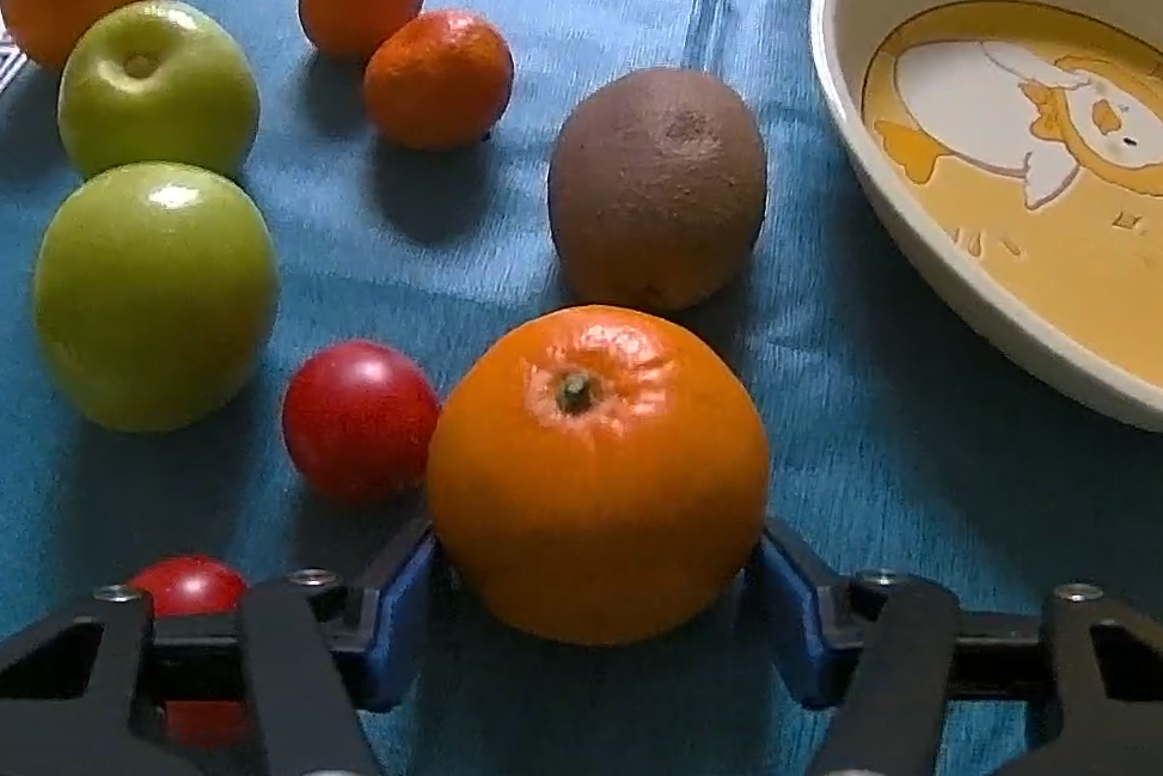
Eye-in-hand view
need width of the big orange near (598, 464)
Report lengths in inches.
roughly 2.0in
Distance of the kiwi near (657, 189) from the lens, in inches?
Around 7.2in.
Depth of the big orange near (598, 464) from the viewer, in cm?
Estimated at 12.0cm.
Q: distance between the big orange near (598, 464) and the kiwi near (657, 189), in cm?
It's about 7.9cm.
